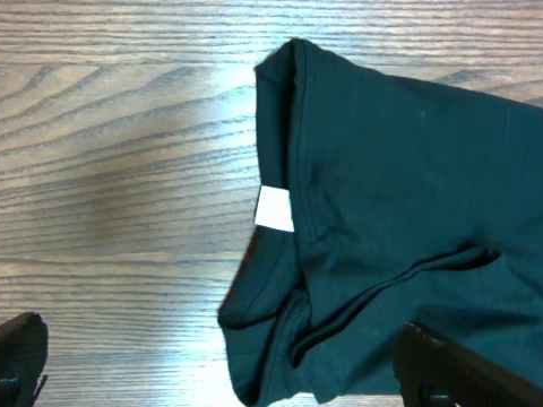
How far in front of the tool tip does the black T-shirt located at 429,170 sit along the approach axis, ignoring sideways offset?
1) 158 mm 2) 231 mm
1
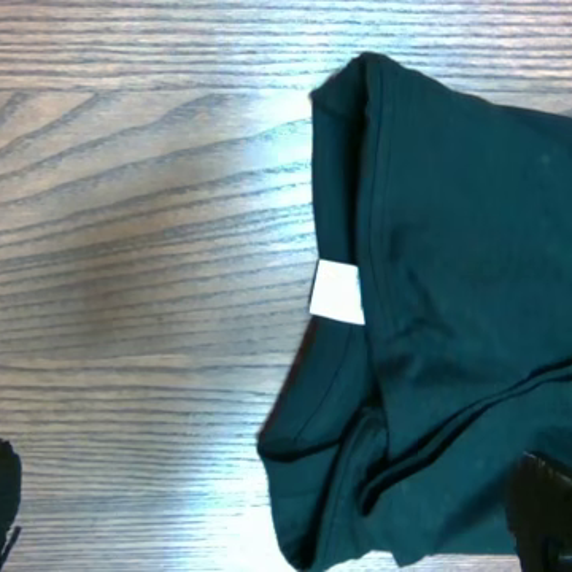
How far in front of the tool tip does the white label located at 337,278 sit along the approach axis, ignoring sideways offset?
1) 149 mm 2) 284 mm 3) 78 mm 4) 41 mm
1
